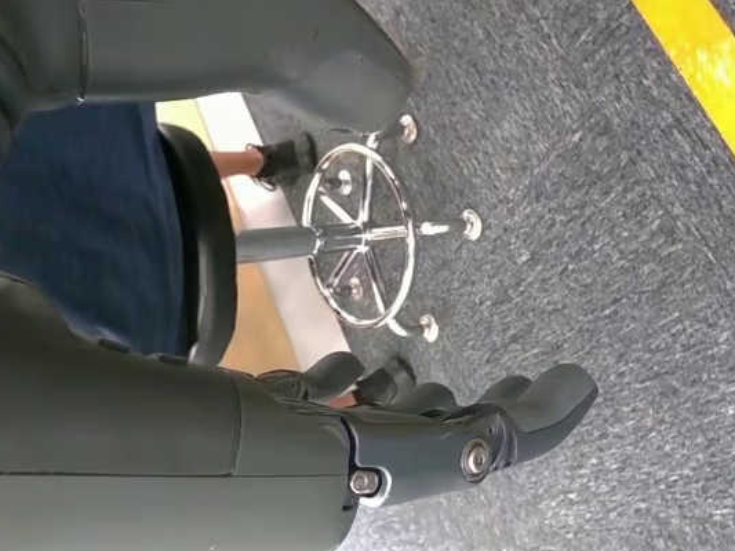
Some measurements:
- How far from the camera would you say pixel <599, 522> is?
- 37.7 in
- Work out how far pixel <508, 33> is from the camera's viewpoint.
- 33.2 in
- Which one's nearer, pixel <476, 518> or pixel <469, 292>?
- pixel <469, 292>
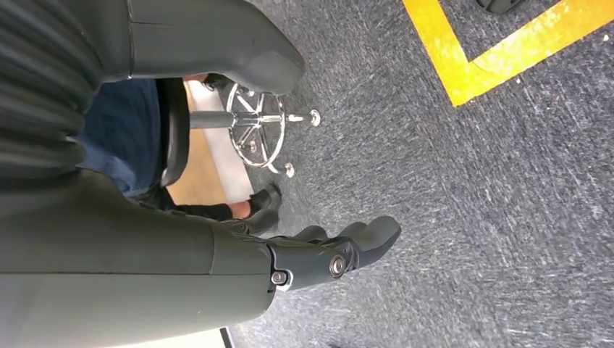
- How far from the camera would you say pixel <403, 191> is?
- 32.8 in
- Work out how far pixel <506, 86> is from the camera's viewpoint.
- 22.3 in
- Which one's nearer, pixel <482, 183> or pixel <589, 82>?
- pixel <589, 82>
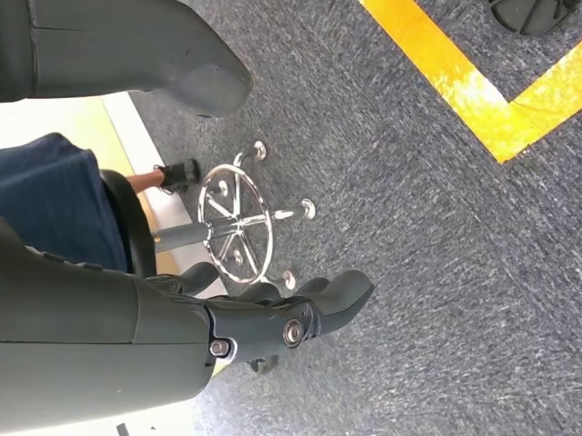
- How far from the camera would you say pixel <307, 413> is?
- 54.5 in
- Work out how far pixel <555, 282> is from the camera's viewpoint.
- 24.9 in
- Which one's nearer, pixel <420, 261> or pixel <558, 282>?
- pixel <558, 282>
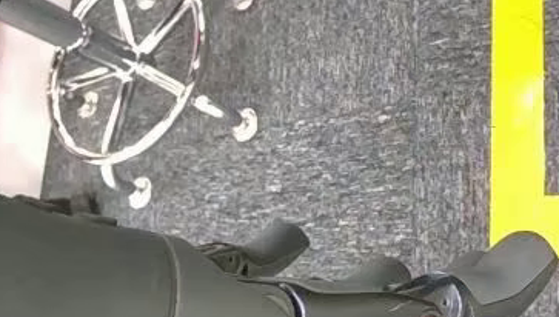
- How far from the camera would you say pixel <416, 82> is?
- 33.1 in
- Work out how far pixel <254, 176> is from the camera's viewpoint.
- 41.4 in
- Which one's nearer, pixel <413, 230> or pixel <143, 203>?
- pixel <413, 230>
